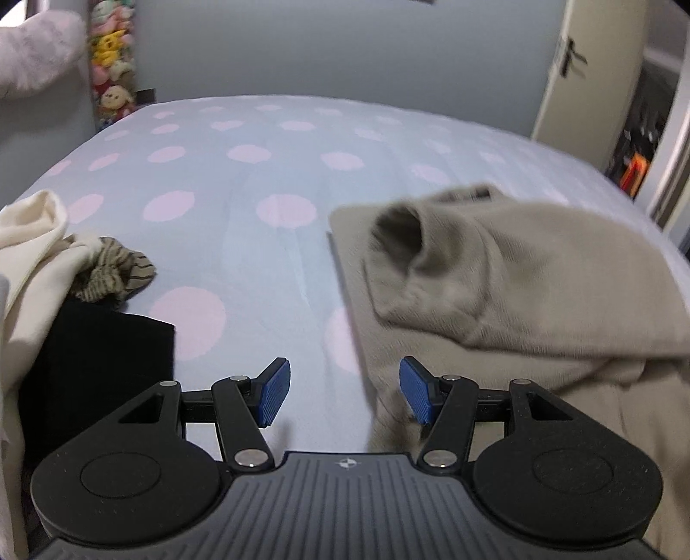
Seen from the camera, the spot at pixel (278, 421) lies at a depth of 7.7 in.
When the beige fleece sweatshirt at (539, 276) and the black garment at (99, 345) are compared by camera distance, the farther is the beige fleece sweatshirt.
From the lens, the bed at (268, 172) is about 17.1 in away.
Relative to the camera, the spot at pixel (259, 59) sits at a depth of 50.5 in.
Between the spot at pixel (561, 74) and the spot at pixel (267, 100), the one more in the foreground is the spot at pixel (267, 100).
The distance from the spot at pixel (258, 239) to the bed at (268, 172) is 6.3 in.
